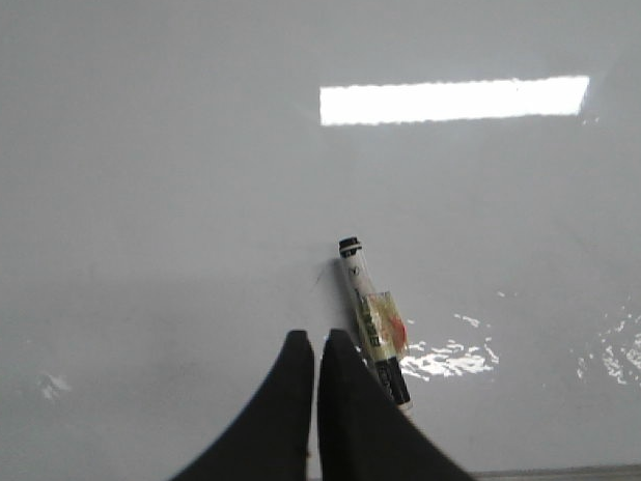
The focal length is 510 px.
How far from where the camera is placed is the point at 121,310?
0.34 m

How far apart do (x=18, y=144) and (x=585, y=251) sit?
40.6 cm

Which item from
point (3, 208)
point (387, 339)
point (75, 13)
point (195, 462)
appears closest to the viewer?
point (195, 462)

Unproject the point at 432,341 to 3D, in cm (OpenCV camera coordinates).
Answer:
(7.5, 6.8, 34.8)

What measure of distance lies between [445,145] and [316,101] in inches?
3.96

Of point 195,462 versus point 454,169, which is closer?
point 195,462

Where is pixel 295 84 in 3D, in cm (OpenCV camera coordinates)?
(-1.9, -11.7, 37.8)

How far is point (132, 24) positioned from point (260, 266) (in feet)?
0.69

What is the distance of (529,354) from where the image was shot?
1.149 ft

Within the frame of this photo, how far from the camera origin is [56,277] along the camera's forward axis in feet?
1.12

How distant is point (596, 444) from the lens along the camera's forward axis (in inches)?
13.48

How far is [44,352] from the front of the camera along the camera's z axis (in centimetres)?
33.1

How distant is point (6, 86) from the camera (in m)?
0.37

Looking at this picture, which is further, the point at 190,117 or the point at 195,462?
the point at 190,117

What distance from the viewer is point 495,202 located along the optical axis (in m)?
0.37

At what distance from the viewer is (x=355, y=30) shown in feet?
1.28

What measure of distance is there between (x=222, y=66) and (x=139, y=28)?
0.229 feet

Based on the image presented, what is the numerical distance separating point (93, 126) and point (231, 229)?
0.408 ft

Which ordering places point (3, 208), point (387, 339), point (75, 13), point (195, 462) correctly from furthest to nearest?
point (75, 13) → point (3, 208) → point (387, 339) → point (195, 462)

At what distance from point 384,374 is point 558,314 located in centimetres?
13.3

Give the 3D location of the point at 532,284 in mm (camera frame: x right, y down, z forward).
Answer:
(147, 30, 359)

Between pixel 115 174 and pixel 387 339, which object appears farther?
pixel 115 174

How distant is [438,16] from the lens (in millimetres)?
396
